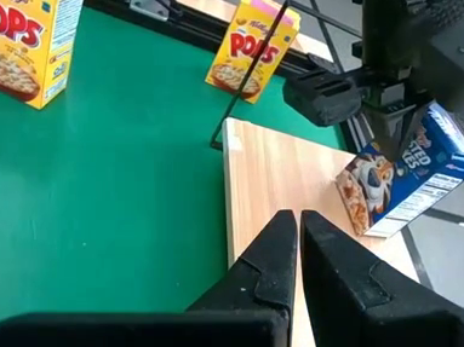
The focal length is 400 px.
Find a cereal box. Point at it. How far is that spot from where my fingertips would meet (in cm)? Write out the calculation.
Where the fingertips would meet: at (307, 234), depth: about 10.9 cm
Cereal box: at (410, 183), depth: about 34.6 cm
Ahead = object depth - fingertip depth = 34.6 - 10.9 = 23.7 cm
Right of the fingertips: about 11.3 cm
Down from the fingertips: about -0.5 cm
Distance = sqrt(ahead^2 + right^2 + down^2) = sqrt(23.7^2 + 11.3^2 + (-0.5)^2) = 26.3 cm
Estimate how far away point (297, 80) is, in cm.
29.0
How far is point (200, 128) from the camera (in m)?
0.452
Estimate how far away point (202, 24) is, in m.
0.601
